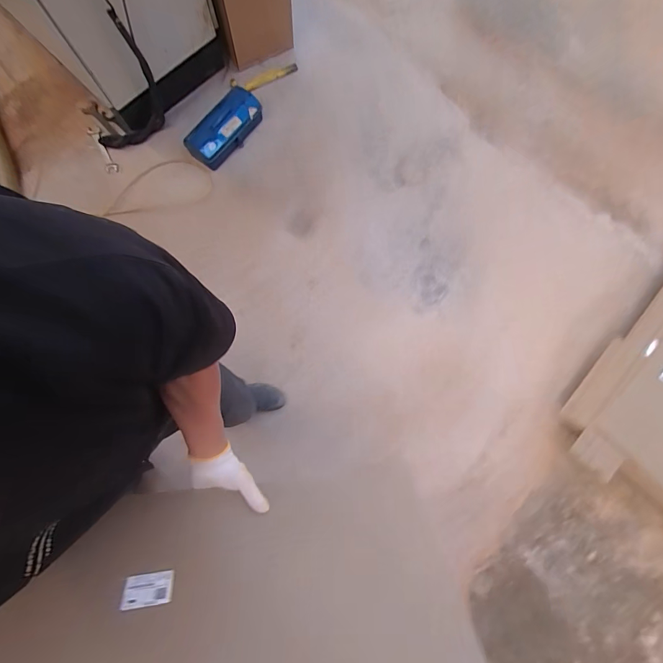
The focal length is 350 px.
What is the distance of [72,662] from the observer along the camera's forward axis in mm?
430

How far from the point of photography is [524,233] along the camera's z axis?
157.2 centimetres

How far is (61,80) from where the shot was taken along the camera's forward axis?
131.0cm

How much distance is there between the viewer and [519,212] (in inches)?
61.87

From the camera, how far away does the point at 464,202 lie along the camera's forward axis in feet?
5.132

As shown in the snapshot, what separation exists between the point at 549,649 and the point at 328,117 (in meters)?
2.210

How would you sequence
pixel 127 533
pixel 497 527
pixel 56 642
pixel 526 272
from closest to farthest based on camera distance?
pixel 56 642, pixel 127 533, pixel 497 527, pixel 526 272

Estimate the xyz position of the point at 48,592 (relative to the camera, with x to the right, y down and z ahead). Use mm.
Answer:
(-371, 342, 464)

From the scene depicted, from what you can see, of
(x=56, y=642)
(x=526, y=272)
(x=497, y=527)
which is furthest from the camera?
(x=526, y=272)

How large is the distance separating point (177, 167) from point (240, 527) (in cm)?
143.6

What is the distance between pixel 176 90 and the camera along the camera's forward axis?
4.516ft

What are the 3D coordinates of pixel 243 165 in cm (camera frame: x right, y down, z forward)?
(-37.5, -70.8, 151.3)

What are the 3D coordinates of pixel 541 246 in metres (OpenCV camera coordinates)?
(0.925, -0.373, 1.561)

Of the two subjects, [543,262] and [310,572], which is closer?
[310,572]

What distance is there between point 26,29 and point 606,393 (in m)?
2.438

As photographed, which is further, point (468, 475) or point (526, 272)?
point (526, 272)

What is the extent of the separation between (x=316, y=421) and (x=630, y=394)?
1157 millimetres

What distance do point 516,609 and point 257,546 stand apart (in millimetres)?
1287

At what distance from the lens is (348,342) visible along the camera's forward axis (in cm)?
144.9

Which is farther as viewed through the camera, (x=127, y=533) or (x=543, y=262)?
(x=543, y=262)

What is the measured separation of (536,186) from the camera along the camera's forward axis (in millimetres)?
1576

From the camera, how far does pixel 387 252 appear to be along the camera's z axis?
1.561 m

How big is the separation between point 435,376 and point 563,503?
69.0cm
